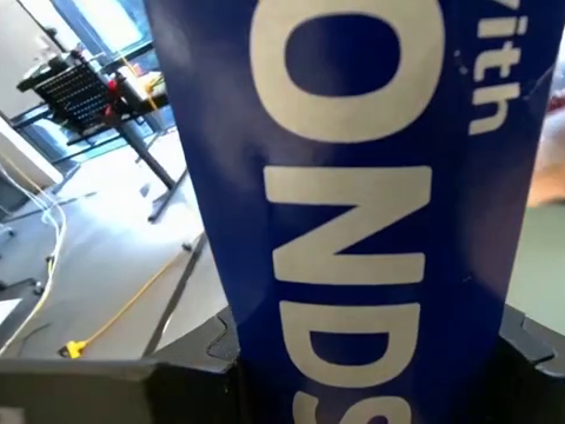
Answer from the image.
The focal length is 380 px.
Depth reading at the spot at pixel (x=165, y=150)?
roughly 381 cm
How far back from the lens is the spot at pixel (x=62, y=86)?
roughly 222 cm
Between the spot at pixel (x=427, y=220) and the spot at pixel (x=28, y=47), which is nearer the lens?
the spot at pixel (x=427, y=220)
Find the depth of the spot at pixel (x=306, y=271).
roughly 6 cm
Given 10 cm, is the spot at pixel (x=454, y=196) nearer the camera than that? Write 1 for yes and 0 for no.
1
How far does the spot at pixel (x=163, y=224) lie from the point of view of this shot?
roughly 286 cm
